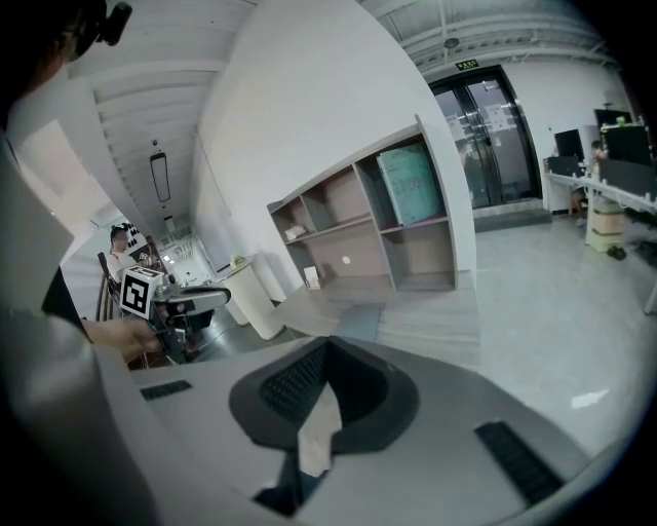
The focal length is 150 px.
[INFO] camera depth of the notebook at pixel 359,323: 561 millimeters
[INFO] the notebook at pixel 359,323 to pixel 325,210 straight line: 596 millimeters
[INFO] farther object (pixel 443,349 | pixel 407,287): pixel 407,287
